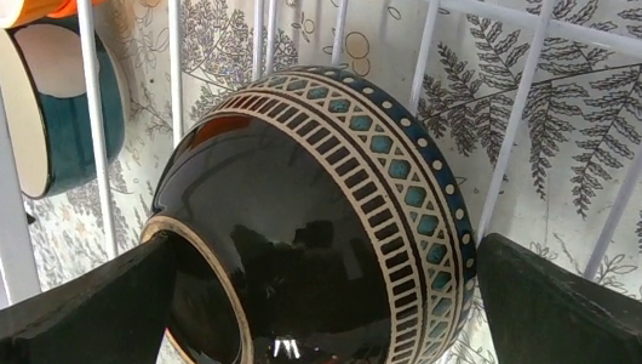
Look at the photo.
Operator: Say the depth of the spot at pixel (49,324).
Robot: 84 mm
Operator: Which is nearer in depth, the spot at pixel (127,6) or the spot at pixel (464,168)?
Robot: The spot at pixel (464,168)
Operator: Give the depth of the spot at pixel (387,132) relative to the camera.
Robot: 127 mm
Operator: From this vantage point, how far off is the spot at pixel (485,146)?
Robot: 167 mm
